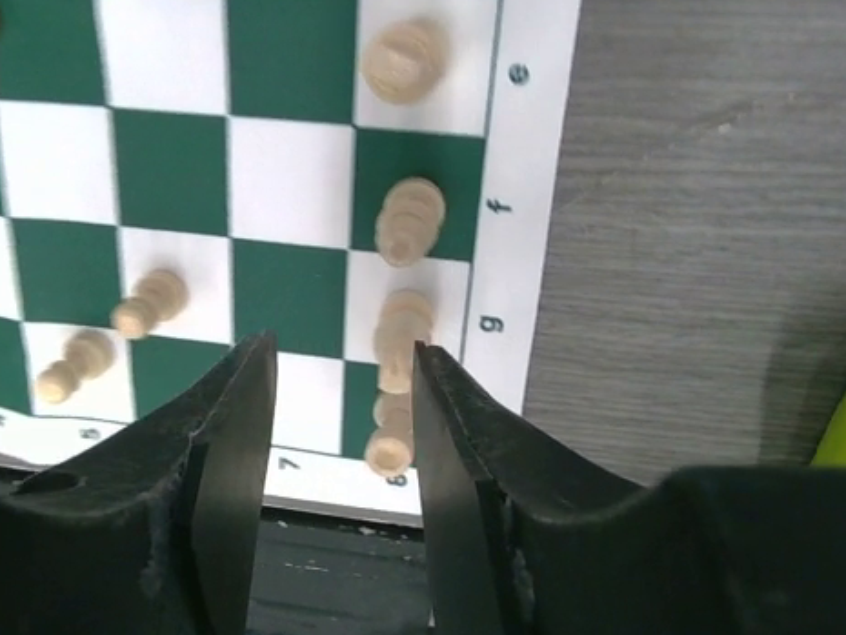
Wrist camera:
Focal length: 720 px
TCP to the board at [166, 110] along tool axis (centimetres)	8.7
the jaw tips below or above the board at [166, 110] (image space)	below
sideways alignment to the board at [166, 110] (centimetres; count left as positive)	5.2
